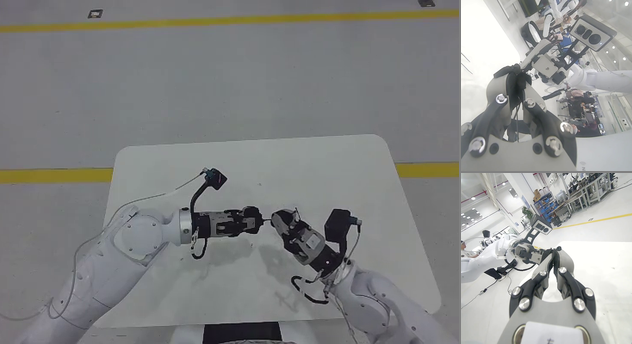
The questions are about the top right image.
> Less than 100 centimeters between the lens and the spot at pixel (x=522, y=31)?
No
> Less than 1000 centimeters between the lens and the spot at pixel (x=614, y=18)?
Yes
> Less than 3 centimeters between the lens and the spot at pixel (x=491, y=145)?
No
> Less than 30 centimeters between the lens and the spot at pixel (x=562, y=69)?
Yes
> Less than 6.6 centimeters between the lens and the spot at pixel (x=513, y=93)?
No
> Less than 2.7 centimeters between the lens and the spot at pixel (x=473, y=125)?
No
